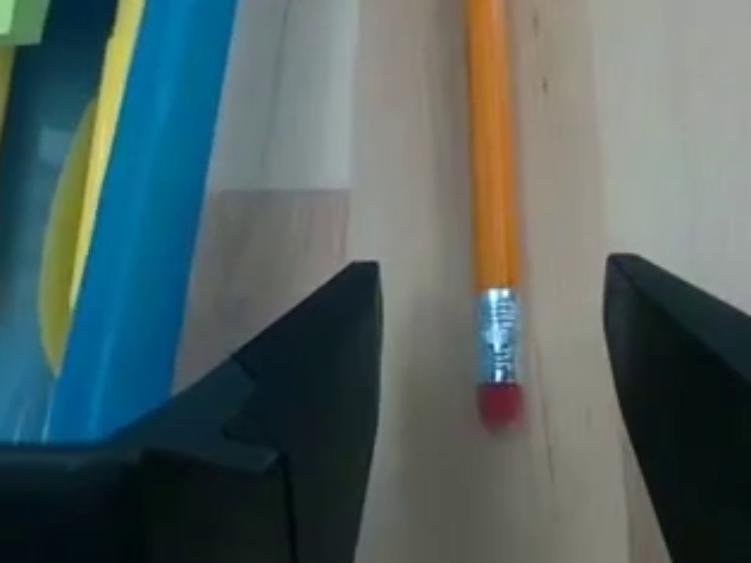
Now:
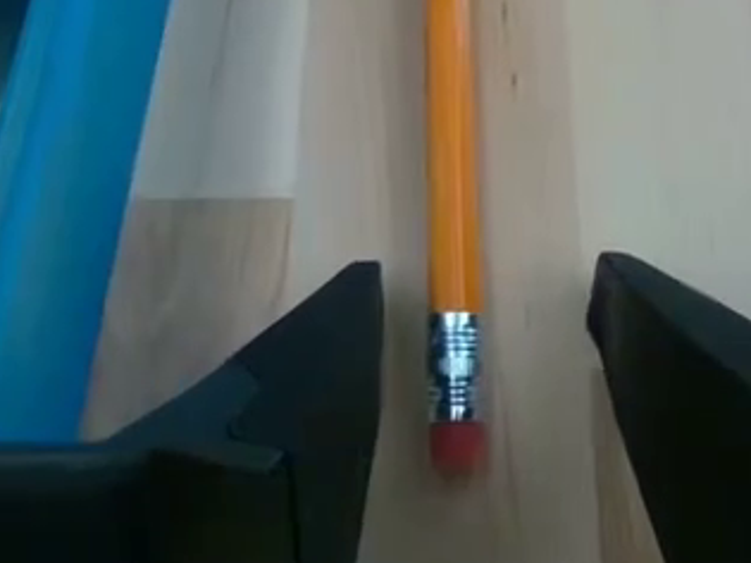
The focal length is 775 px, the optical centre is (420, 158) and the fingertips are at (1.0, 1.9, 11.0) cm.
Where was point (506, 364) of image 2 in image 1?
[541, 334]
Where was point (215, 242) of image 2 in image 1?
[281, 229]
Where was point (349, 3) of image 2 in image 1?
[394, 12]
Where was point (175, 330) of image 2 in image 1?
[247, 308]
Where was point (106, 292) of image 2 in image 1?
[188, 277]
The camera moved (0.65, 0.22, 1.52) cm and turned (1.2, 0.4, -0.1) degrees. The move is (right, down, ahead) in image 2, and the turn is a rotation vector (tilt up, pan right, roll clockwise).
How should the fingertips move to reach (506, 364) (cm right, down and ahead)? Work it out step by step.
In image 1: (541, 334)
Lens distortion: small
Corrected for the turn = (541, 334) rotated by (-1.2, -0.4, 0.1) degrees = (536, 351)
Disparity in x = 536 − 506 = 30 px
Pixels from centre = 536 − 420 = 116 px
Depth = (focal length × move right − pixels from centre × move ahead) / disparity = (775 × 0.65 − 116 × 1.52) / 30 = (503.75 − 176.32) / 30 = 327.43 / 30 = 10.9 cm
Right of the camera = (x − centre x) × depth / focal length = (506 − 420) × 10.9 / 775 = 1.2 cm
Down from the camera = (y − centre y) × depth / focal length = (364 − 158) × 10.9 / 775 = 2.9 cm
Offset = (right, down, depth) − fingertips = (1.2, 2.9, 10.9) − (1.0, 1.9, 11.0) = (0.2, 1.0, -0.1) cm
Between the fingers? yes
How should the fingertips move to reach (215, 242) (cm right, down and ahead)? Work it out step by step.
In image 1: (281, 229)
Lens distortion: small
Corrected for the turn = (281, 229) rotated by (-1.2, -0.4, 0.1) degrees = (275, 245)
Disparity in x = 275 − 215 = 60 px
Pixels from centre = 275 − 420 = -145 px
Depth = (focal length × move right − pixels from centre × move ahead) / disparity = (775 × 0.65 − (-145) × 1.52) / 60 = (503.75 − (-220.4)) / 60 = 724.15 / 60 = 12.1 cm
Right of the camera = (x − centre x) × depth / focal length = (215 − 420) × 12.1 / 775 = -3.2 cm
Down from the camera = (y − centre y) × depth / focal length = (242 − 158) × 12.1 / 775 = 1.3 cm
Offset = (right, down, depth) − fingertips = (-3.2, 1.3, 12.1) − (1.0, 1.9, 11.0) = (-4.2, -0.6, 1.1) cm
Between the fingers? maybe
